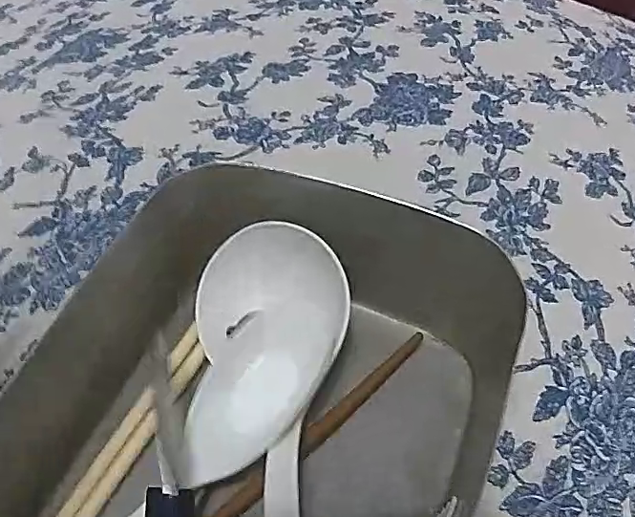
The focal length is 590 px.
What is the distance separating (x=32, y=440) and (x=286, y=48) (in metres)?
0.304

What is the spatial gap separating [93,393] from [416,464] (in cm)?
10.9

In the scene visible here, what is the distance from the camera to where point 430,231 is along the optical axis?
189mm

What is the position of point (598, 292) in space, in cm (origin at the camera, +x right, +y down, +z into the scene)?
(12.4, 0.9, 23.8)

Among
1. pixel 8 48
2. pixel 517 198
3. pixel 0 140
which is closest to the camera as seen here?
pixel 517 198

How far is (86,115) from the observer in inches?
12.74

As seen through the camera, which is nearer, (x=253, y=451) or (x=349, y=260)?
(x=253, y=451)

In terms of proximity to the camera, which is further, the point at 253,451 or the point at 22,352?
the point at 22,352

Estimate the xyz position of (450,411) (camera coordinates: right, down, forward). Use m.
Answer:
(0.048, 0.051, 0.197)

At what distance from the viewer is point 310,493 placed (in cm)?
17.5

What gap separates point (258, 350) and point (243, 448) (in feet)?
0.103

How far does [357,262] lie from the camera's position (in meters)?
0.212

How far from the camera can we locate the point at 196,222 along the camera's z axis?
0.207m

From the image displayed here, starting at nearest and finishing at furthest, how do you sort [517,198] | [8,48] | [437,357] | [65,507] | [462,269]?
[65,507] < [462,269] < [437,357] < [517,198] < [8,48]

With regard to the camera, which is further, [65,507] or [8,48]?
[8,48]

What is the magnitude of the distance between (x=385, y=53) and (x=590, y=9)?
0.869ft

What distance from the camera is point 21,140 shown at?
29.9 centimetres

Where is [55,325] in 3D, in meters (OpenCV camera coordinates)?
(-0.072, 0.018, 0.151)

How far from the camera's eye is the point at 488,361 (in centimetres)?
19.0

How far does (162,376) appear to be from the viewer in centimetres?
19.8

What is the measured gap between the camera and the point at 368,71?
35.5cm

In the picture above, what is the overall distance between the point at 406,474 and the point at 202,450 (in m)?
0.067

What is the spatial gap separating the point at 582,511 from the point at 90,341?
0.174 m
